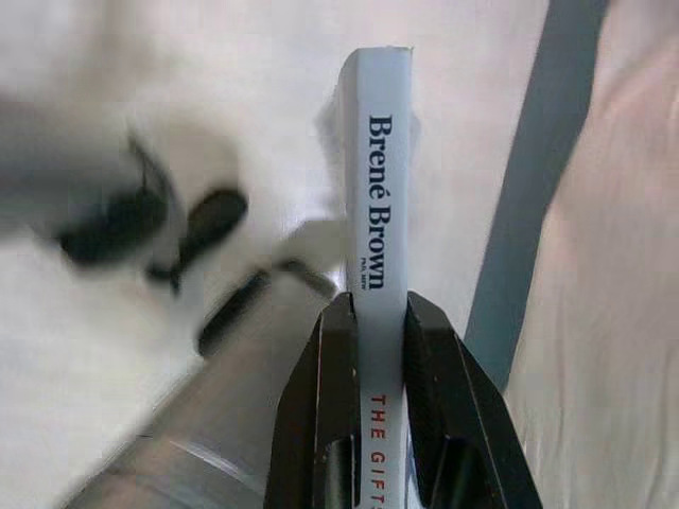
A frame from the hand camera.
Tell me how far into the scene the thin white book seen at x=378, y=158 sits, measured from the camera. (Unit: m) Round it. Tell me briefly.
Looking through the camera, the thin white book seen at x=378, y=158 is about 0.09 meters away.

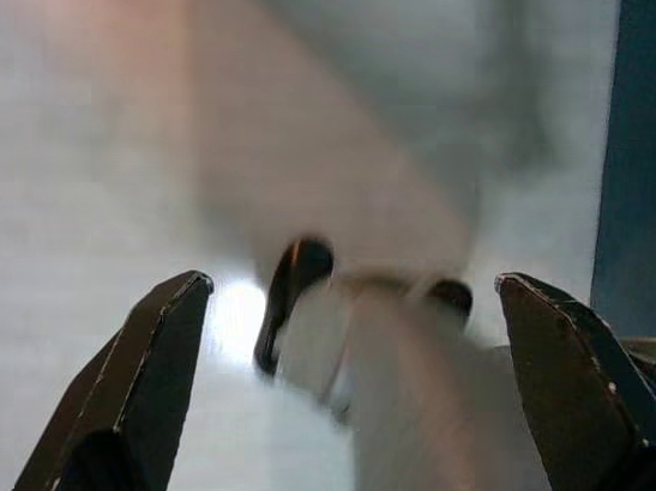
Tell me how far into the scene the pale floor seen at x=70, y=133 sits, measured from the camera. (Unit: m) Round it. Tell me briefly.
Looking through the camera, the pale floor seen at x=70, y=133 is about 0.59 meters away.

